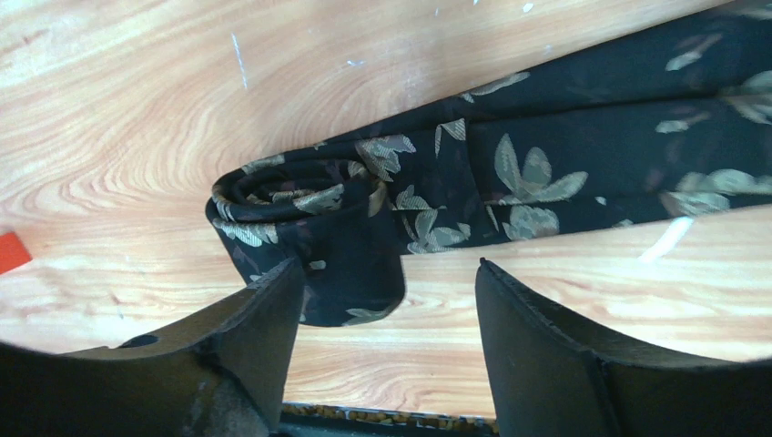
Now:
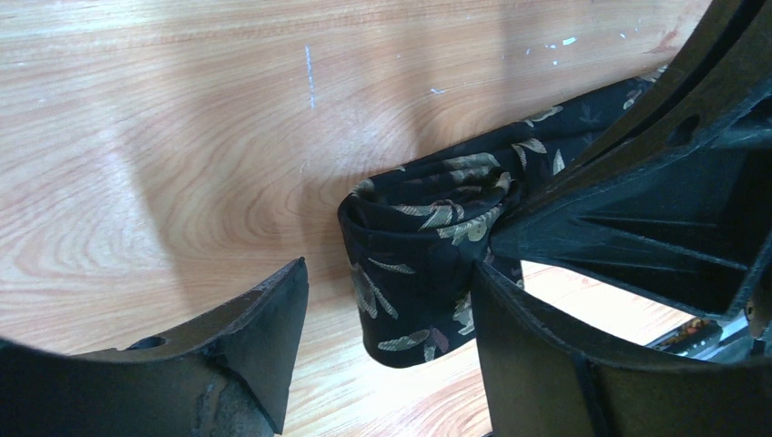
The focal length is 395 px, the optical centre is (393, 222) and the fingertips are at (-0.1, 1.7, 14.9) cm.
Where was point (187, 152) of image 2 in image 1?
[176, 121]
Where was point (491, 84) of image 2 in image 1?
[421, 48]
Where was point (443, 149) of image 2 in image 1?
[366, 126]
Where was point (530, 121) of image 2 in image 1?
[470, 95]
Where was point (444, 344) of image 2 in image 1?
[302, 317]
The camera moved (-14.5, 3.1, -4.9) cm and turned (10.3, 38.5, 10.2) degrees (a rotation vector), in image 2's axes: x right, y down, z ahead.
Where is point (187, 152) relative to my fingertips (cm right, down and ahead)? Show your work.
In image 1: (176, 121)
Lens distortion: small
Without the rotation = (176, 121) rotated by (-10.3, -38.5, -10.2) degrees = (-556, 250)
Parallax in x = -556 - 187 = -743 px
Pixels from centre = -556 - 393 = -949 px
Depth = (focal length * move right - pixels from centre * move ahead) / parallax = (395 * (-14.5) - (-949) * (-4.9)) / (-743) = (-5727.5 - 4650.1) / (-743) = -10377.6 / (-743) = 14.0 cm
Right of the camera = (x - centre x) * depth / focal length = (187 - 393) * 14.0 / 395 = -7.3 cm
Down from the camera = (y - centre y) * depth / focal length = (152 - 222) * 14.0 / 395 = -2.5 cm
From the fingertips = (right, down, depth) - fingertips = (-7.3, -2.5, 14.0) - (-0.1, 1.7, 14.9) = (-7.2, -4.2, -0.9) cm
Would the fingertips close on that exact spot? no
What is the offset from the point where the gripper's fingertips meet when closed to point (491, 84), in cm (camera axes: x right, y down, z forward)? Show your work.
In image 1: (421, 48)
Lens distortion: small
Without the rotation = (421, 48) rotated by (-10.3, -38.5, -10.2) degrees = (98, 124)
Parallax in x = 98 - 491 = -393 px
Pixels from centre = 98 - 393 = -295 px
Depth = (focal length * move right - pixels from centre * move ahead) / parallax = (395 * (-14.5) - (-295) * (-4.9)) / (-393) = (-5727.5 - 1445.5) / (-393) = -7173 / (-393) = 18.3 cm
Right of the camera = (x - centre x) * depth / focal length = (491 - 393) * 18.3 / 395 = 4.5 cm
Down from the camera = (y - centre y) * depth / focal length = (84 - 222) * 18.3 / 395 = -6.4 cm
From the fingertips = (right, down, depth) - fingertips = (4.5, -6.4, 18.3) - (-0.1, 1.7, 14.9) = (4.6, -8.1, 3.4) cm
Would the fingertips close on that exact spot? no
